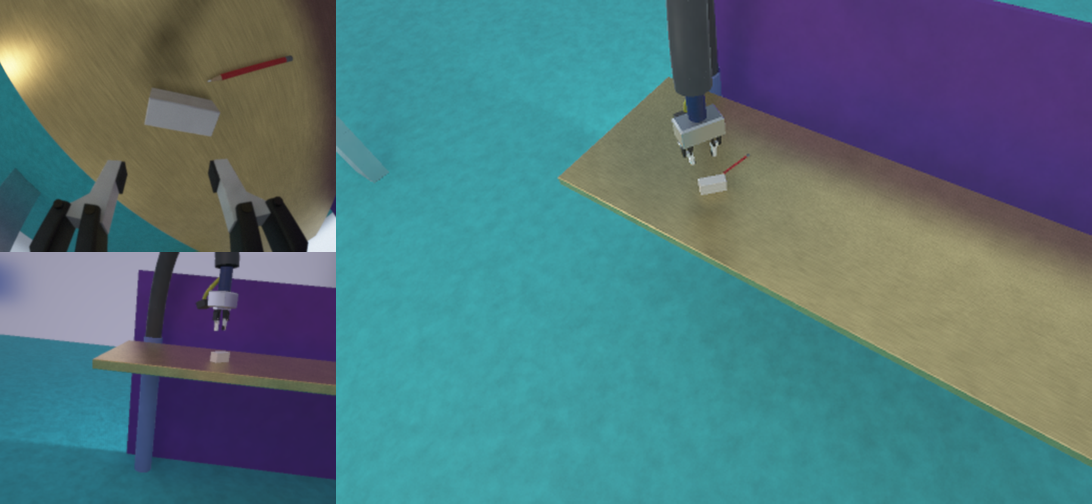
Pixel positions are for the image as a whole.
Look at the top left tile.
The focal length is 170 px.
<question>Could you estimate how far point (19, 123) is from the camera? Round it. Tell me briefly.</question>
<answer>From the lens, point (19, 123) is about 95 cm away.</answer>
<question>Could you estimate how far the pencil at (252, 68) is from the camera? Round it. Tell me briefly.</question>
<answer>From the lens, the pencil at (252, 68) is about 16 cm away.</answer>
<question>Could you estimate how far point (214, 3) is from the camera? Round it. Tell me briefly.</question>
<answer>From the lens, point (214, 3) is about 13 cm away.</answer>
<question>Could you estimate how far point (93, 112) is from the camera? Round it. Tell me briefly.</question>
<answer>From the lens, point (93, 112) is about 19 cm away.</answer>
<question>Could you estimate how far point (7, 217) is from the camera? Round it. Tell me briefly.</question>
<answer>From the lens, point (7, 217) is about 86 cm away.</answer>
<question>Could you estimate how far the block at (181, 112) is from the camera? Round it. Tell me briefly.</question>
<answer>From the lens, the block at (181, 112) is about 15 cm away.</answer>
